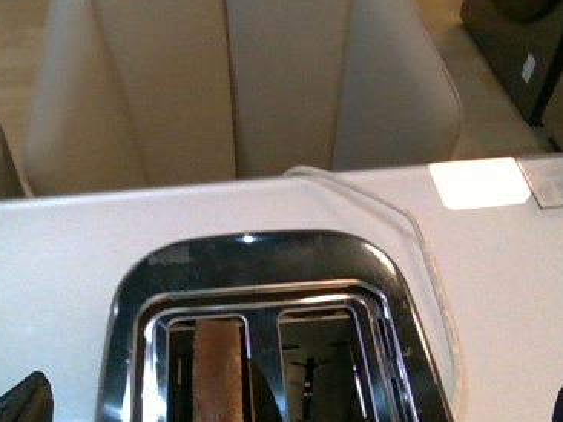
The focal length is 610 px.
Question: Fingertips: closer than 0.057 m to the bread near column 218, row 407? Yes or no?
Answer: No

